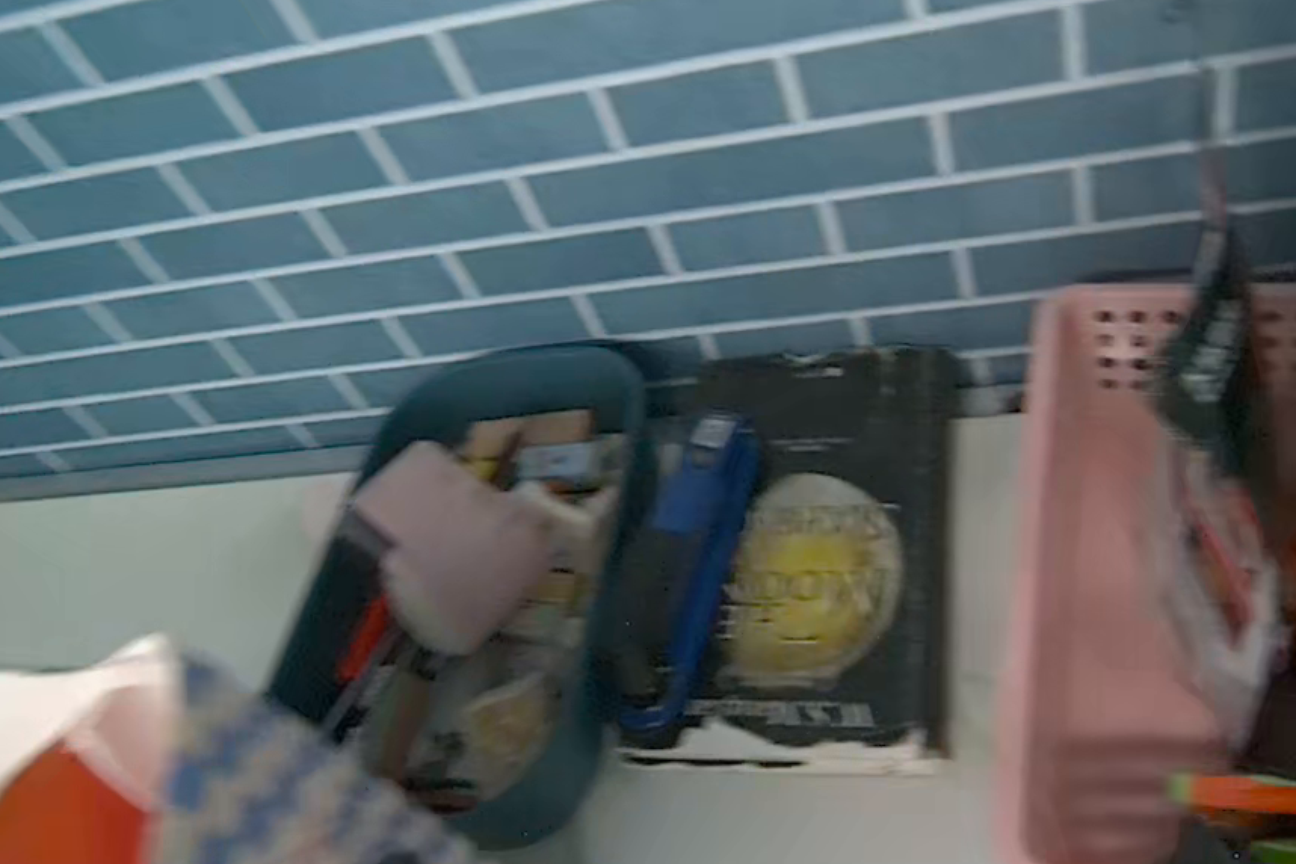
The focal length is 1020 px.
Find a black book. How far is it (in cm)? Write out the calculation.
Pixel: (823, 558)
Endpoints: (785, 766), (797, 358)
Span in pixels = √((797 − 785)² + (766 − 358)²) = 408 px
Physical span ≈ 21.5 cm
Depth = focal length × physical span ÷ span in pixels = 1020 × 21.5 ÷ 408 = 53.8 cm
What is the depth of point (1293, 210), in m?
0.488
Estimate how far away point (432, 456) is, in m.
0.523
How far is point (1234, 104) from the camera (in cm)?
45.2
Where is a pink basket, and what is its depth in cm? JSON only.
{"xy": [1092, 541], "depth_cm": 49.8}
